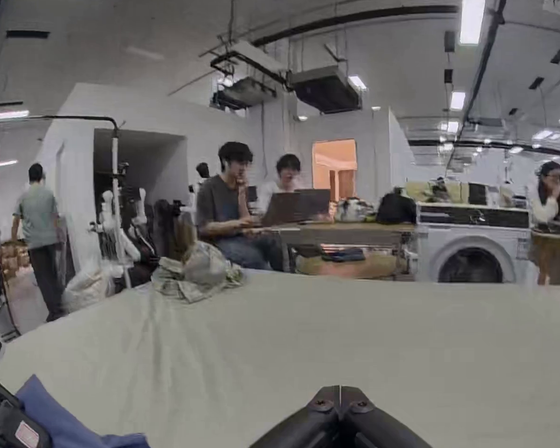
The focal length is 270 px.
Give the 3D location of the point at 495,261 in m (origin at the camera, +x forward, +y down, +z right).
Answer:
(0.994, 0.144, 1.033)

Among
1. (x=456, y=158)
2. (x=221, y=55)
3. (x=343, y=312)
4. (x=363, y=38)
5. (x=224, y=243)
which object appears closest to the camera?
(x=343, y=312)

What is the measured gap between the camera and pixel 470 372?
0.32 meters

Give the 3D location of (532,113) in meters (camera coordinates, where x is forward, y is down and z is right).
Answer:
(5.170, -3.878, 7.135)

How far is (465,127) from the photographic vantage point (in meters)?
6.27

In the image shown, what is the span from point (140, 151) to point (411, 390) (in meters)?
6.04

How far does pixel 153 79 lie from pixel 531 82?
965.9cm

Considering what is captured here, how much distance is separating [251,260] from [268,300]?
2.874 ft

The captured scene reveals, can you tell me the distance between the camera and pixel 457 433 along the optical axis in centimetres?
20.4

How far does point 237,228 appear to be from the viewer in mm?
1723

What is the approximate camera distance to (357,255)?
1.93 m

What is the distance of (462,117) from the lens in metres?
6.21

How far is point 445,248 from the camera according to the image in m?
1.11

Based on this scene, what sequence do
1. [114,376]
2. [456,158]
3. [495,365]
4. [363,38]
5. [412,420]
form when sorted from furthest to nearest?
[456,158] > [363,38] > [114,376] > [495,365] > [412,420]

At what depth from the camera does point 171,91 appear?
4.78 meters

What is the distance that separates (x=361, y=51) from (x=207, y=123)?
4.20m

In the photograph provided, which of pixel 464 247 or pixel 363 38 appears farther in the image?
pixel 363 38

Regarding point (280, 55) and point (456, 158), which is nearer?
point (280, 55)

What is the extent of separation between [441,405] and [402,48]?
775.6cm

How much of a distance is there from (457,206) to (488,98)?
7.96m

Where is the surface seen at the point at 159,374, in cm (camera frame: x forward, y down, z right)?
(42.6, 26.7, -24.3)

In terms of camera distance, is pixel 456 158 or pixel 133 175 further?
pixel 456 158

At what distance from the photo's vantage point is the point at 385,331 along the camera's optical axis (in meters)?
0.52
